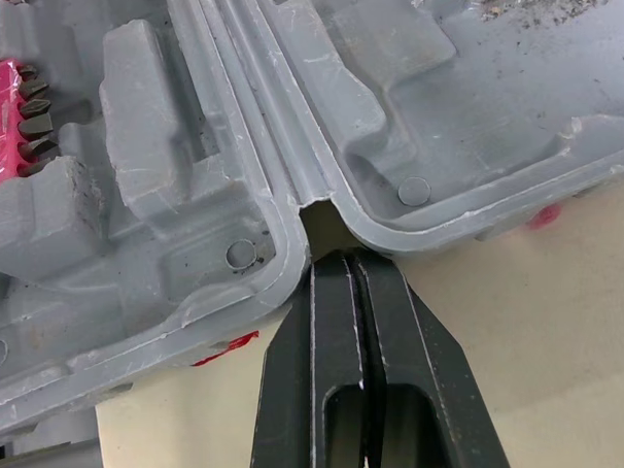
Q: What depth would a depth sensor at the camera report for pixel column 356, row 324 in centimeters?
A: 6.6 centimetres
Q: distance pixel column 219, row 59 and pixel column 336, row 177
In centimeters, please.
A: 5.0 centimetres
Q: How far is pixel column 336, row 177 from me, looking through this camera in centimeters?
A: 8.9 centimetres
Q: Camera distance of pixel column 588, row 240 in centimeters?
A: 10.9 centimetres
